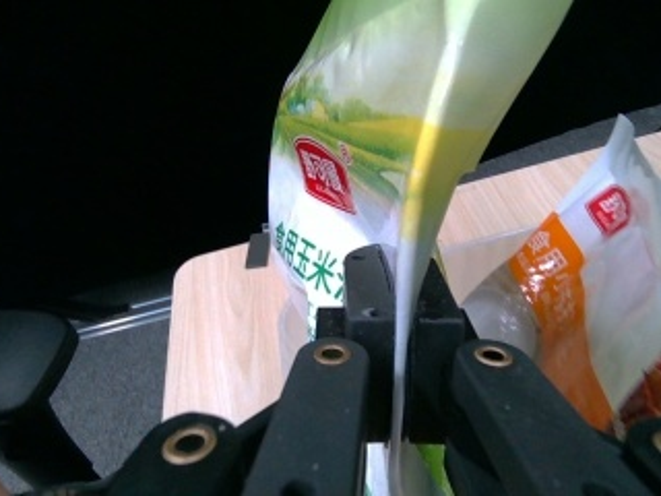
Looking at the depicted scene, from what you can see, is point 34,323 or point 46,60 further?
point 46,60

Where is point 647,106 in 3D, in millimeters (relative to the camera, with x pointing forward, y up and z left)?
(1136, 367, -821)

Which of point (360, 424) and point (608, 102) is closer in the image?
point (360, 424)

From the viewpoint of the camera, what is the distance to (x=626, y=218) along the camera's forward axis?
7.98 inches

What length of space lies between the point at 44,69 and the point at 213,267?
607 mm

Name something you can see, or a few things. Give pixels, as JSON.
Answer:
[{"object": "orange packet", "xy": [608, 300]}, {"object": "bag", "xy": [389, 135]}]

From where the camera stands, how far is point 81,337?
126.9 cm

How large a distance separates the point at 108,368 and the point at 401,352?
4.222 feet

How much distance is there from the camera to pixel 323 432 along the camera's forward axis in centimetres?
5.4

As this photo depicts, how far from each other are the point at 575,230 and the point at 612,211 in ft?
0.070

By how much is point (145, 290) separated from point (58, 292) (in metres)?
0.210

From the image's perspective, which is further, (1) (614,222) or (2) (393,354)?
(1) (614,222)

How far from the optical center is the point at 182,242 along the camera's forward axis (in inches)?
42.98

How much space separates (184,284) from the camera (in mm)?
434

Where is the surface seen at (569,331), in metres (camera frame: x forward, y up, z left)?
(0.213, -0.040, -0.115)

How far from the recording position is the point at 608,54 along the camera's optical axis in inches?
39.83

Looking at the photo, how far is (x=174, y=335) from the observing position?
395 mm

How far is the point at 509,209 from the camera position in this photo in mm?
419
